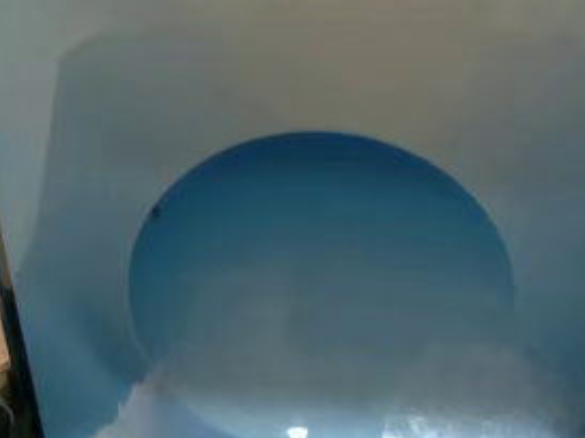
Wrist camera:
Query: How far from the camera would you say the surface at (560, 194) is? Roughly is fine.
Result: ~3 inches
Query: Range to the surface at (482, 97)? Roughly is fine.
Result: ~3 inches
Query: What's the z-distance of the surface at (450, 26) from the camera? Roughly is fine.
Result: ~3 inches
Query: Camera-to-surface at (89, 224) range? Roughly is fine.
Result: ~3 inches
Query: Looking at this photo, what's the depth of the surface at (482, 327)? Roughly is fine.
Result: ~3 inches
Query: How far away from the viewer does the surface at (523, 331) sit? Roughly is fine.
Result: ~3 inches
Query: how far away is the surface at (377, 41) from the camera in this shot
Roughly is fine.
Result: ~3 inches
